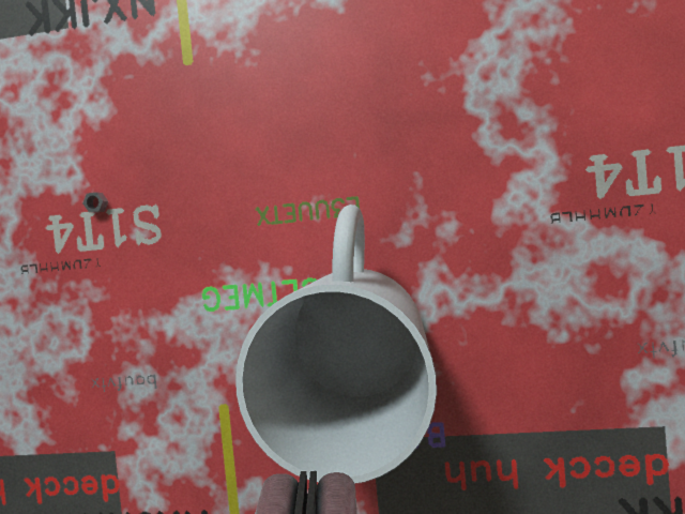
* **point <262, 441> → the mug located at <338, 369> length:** 10.6 cm
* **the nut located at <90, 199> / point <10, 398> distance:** 15.6 cm
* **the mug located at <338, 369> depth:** 30.7 cm
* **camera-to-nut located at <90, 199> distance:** 32.4 cm
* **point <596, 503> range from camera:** 29.5 cm
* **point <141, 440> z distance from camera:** 32.9 cm
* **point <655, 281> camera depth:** 28.6 cm
